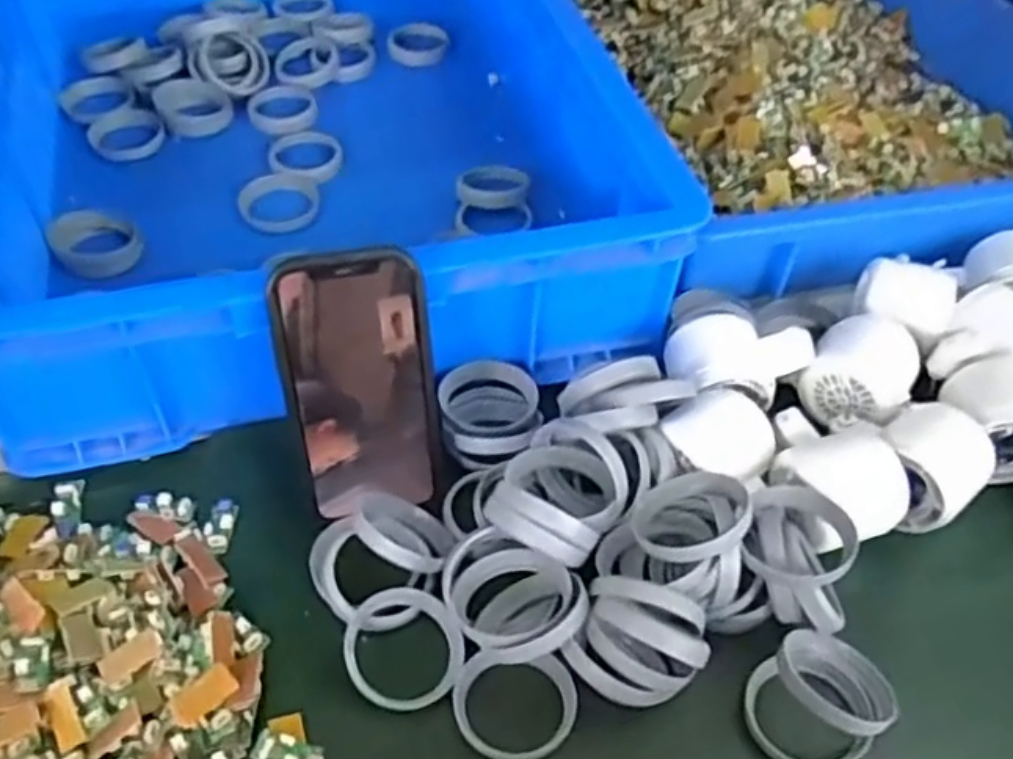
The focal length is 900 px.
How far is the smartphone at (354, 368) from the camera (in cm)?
46.7
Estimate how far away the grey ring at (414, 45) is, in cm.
83.0
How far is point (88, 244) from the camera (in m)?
0.631
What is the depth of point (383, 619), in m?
0.435
